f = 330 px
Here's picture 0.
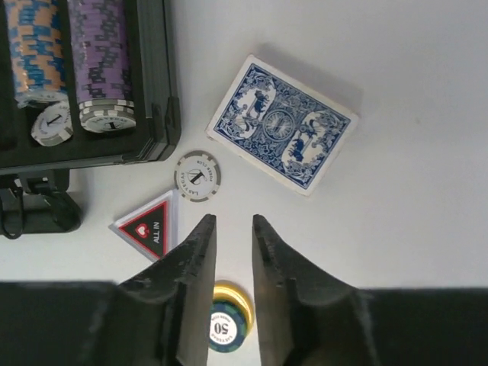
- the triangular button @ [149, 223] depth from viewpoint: 273 mm
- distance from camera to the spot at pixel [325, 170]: 223 mm
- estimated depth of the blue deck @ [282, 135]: 229 mm
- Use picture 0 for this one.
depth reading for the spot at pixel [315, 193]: 244 mm
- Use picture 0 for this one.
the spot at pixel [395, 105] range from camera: 226 mm
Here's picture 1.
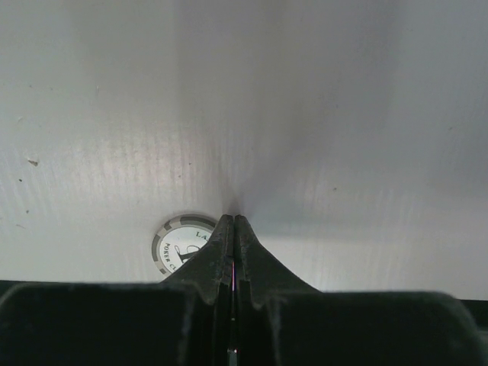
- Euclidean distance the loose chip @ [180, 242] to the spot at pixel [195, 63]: 81 mm
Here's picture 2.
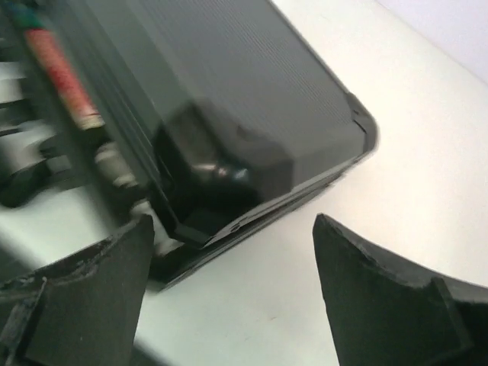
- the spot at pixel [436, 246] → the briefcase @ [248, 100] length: 313 mm
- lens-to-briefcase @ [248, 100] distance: 178 mm
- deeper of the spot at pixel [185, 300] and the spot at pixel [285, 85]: the spot at pixel [185, 300]
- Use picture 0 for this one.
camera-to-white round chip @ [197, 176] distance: 267 mm
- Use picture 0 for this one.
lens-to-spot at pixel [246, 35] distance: 249 mm
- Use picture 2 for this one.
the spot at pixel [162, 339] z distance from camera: 229 mm
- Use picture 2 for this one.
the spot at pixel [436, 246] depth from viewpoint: 373 mm
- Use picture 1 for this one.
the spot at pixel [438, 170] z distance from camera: 139 mm
